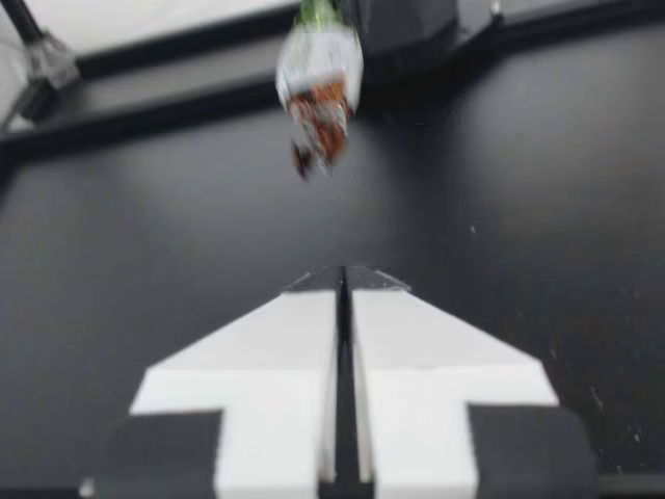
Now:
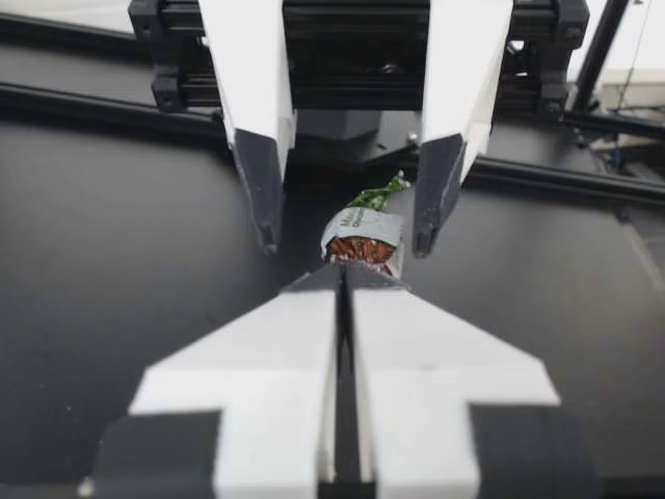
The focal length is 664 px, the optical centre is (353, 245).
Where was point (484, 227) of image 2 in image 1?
[599, 70]
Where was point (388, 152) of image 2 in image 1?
[473, 34]
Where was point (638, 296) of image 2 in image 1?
out of view
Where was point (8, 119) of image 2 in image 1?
[127, 138]
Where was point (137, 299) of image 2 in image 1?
[277, 254]
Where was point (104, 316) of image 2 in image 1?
[253, 277]
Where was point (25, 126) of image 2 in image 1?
[142, 139]
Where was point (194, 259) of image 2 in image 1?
[317, 202]
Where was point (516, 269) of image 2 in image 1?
[646, 100]
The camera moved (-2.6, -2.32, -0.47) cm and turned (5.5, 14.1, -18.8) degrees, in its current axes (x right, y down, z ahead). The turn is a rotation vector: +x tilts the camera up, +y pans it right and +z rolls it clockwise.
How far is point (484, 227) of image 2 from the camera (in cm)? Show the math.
In image 1: (599, 70)
Lens distortion: small
Corrected for the turn = (599, 70) rotated by (-5.5, -14.1, 18.8) degrees = (455, 200)
Disparity in x = 455 - 484 = -29 px
Pixels from centre = 455 - 353 = 102 px
Depth = (focal length · move right - pixels from centre · move ahead) / disparity = (664 · (-2.6) - 102 · (-0.47)) / (-29) = (-1726.4 - (-47.94)) / (-29) = -1678.46 / (-29) = 57.9 cm
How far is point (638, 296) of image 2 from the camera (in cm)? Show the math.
In image 1: out of view, so can't triangulate
Depth by eye ≈ 53.8 cm
